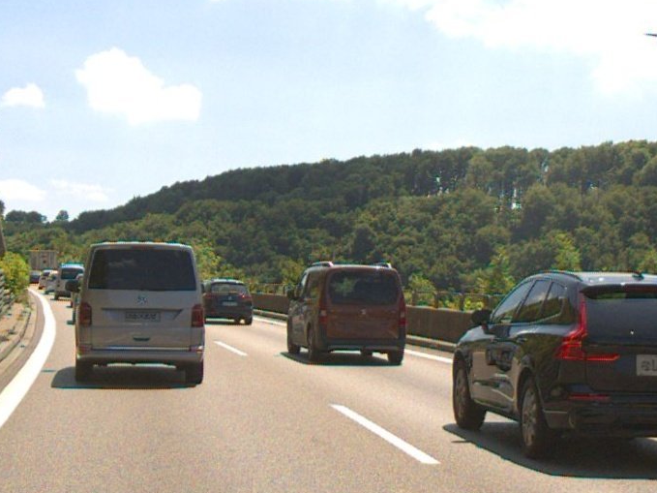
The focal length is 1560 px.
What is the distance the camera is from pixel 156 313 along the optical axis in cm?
2145

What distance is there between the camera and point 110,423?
16.2 m

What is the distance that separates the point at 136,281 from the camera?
21264 millimetres

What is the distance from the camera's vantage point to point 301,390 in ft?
70.9

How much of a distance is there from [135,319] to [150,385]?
92 cm

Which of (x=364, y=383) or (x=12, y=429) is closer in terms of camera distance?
(x=12, y=429)

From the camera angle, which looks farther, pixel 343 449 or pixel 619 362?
pixel 343 449

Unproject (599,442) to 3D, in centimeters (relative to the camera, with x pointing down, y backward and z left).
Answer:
(158, -1347, -229)

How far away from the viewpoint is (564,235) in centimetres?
4448

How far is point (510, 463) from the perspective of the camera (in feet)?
44.4

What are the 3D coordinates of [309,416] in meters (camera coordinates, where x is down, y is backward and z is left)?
(1.81, -17.49, 0.22)

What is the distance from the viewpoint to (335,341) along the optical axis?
28.7m

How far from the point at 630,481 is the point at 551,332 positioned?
135cm

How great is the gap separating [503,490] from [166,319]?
10315 millimetres

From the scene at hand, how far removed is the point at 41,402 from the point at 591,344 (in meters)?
7.95

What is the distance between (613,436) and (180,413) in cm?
612

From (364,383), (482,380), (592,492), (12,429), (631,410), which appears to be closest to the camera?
(592,492)

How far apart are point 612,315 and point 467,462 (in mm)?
1695

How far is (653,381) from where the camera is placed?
1294 centimetres

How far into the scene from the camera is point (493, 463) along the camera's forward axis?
43.3ft

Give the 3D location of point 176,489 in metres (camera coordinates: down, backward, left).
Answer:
(1.67, -11.24, 1.10)

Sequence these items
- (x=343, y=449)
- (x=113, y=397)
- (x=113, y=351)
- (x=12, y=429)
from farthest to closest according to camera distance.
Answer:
(x=113, y=351)
(x=113, y=397)
(x=12, y=429)
(x=343, y=449)

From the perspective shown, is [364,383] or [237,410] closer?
[237,410]
